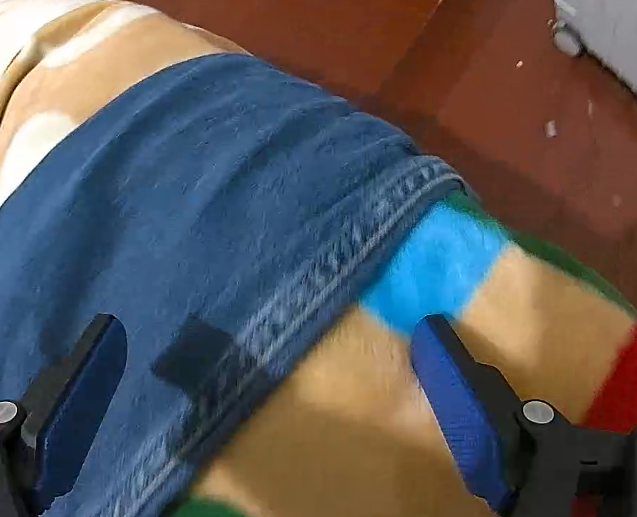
The striped blanket at (x=387, y=417) vs the surface at (x=158, y=134), which is nearer the lens?
Answer:
The striped blanket at (x=387, y=417).
The surface at (x=529, y=514) vs the surface at (x=127, y=515), which is nearer the lens?
Answer:
The surface at (x=529, y=514).
The surface at (x=6, y=292) vs the surface at (x=59, y=410), which is nearer the lens?
Answer:
The surface at (x=59, y=410).
